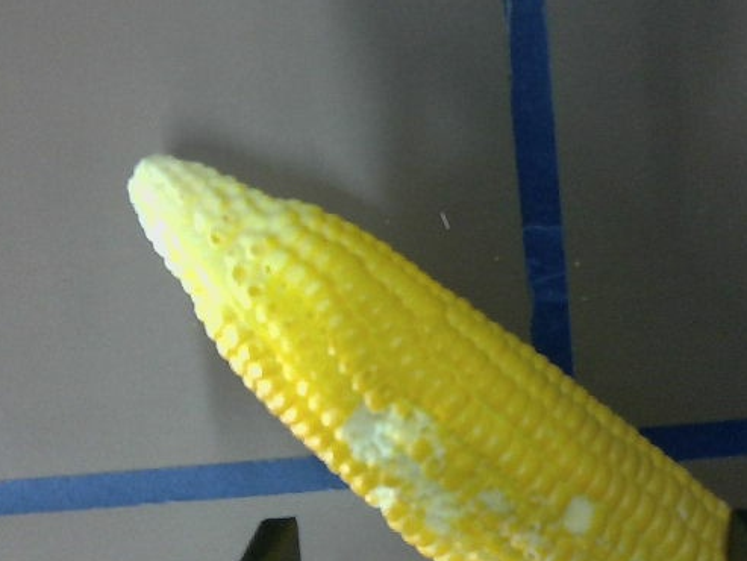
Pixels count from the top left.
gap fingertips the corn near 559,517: 26 mm
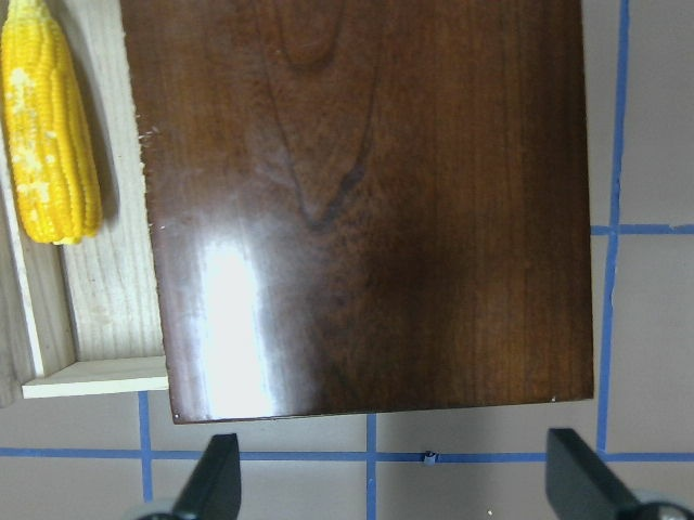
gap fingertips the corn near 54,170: 301 mm
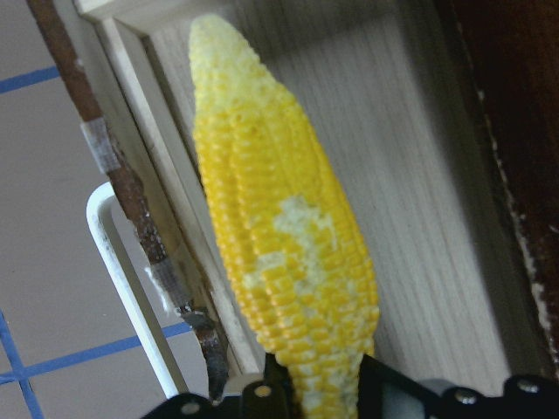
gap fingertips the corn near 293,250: 61 mm
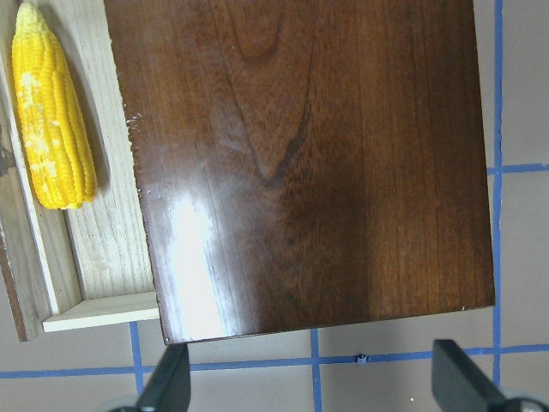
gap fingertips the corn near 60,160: 285 mm
